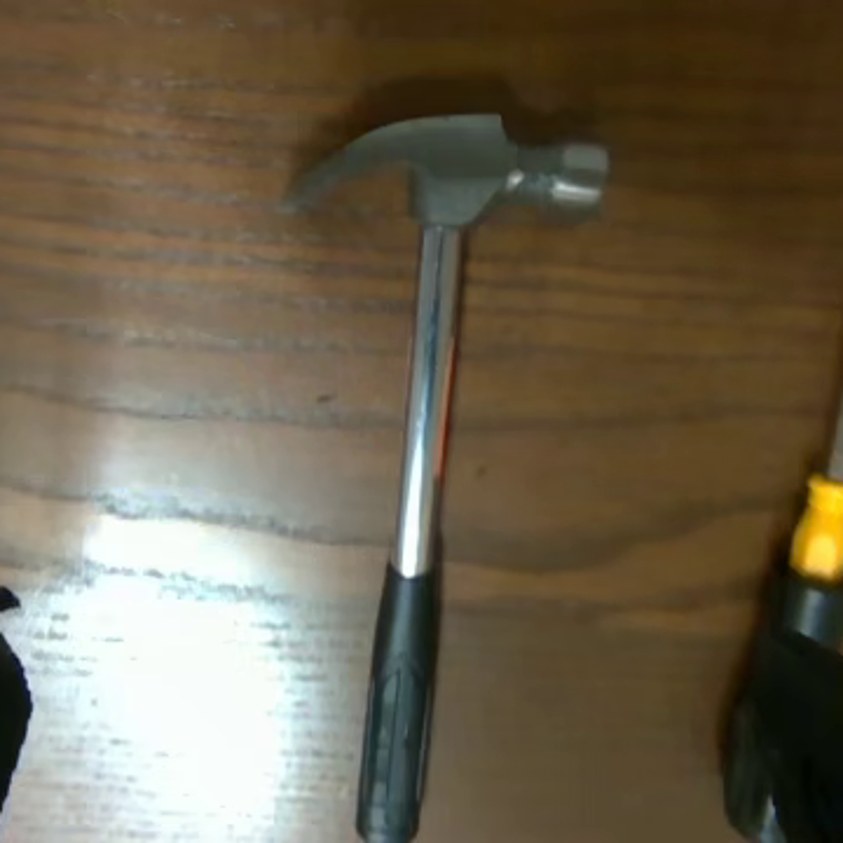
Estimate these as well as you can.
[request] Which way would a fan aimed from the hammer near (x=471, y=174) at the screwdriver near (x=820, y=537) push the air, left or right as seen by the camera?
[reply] right
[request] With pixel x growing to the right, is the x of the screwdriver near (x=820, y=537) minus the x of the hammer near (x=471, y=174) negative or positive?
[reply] positive
